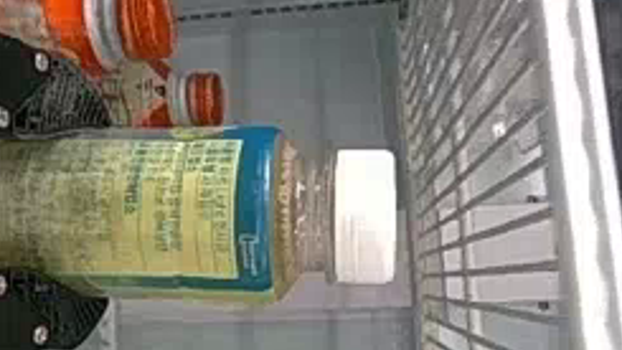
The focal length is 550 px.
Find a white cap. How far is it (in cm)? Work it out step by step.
Pixel: (364, 214)
Edges: (364, 150), (364, 282)
Span in pixels = 282 − 150 = 132 px
True span ≈ 3.8 cm
Distance from the camera = focal length × true span ÷ span in pixels = 550 × 3.8 ÷ 132 = 15.8 cm
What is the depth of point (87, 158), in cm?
16.0
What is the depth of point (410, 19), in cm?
46.8
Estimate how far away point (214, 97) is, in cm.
37.5
